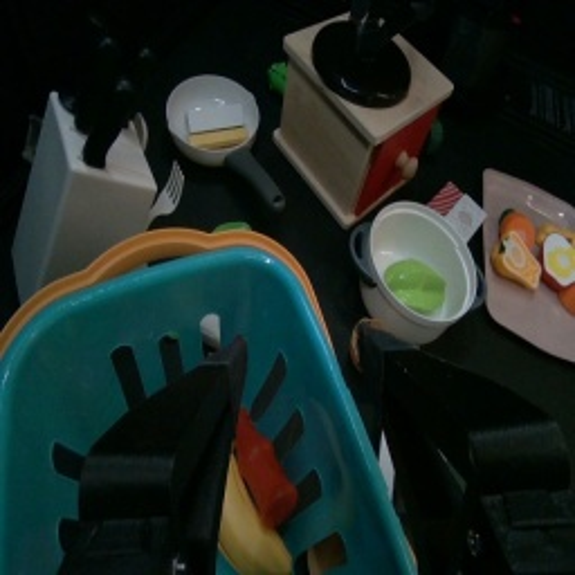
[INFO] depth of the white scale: not in this picture
[INFO] estimated depth of the white pot near (x=418, y=277): 0.372 metres
[INFO] nearest to cam (the teal basket near (x=135, y=340)|the point at (x=546, y=77)): the teal basket near (x=135, y=340)
[INFO] white knife block in view: yes
[INFO] the point at (x=387, y=198) depth from viewpoint: 0.445 metres
[INFO] estimated depth of the point at (x=519, y=320): 0.399 metres
